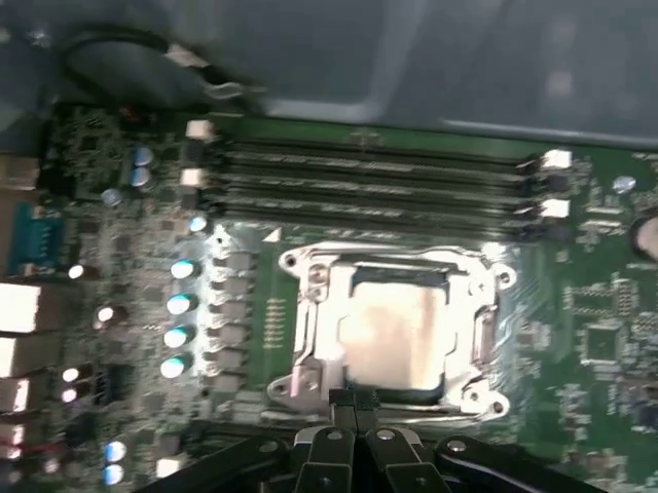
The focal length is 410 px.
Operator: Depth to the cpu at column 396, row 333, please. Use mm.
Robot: 171 millimeters
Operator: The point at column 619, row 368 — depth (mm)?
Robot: 180 millimeters
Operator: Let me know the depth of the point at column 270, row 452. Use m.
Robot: 0.101 meters
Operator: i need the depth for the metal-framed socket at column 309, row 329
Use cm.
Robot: 17.4 centimeters
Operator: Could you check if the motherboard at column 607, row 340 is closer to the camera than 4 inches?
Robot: no
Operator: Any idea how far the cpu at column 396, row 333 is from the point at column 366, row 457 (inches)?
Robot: 2.7 inches
